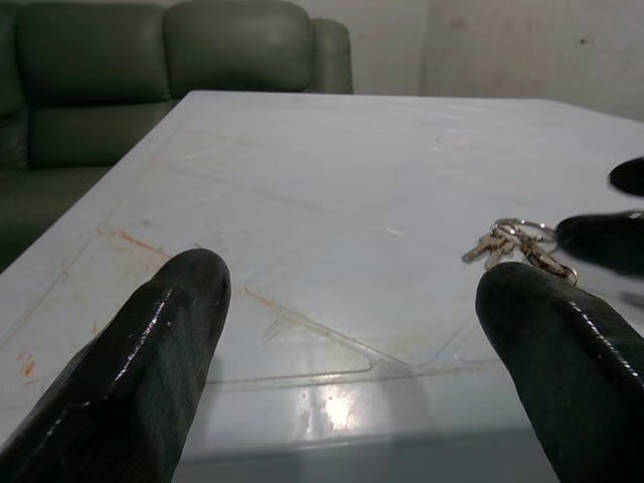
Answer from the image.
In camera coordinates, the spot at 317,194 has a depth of 348 millimeters.
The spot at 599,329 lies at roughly 67 millimeters from the camera.
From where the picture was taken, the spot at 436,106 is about 751 millimeters away.
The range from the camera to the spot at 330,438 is 147 millimeters.
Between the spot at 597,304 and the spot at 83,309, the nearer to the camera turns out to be the spot at 597,304.
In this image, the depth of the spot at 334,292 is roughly 225 millimeters.
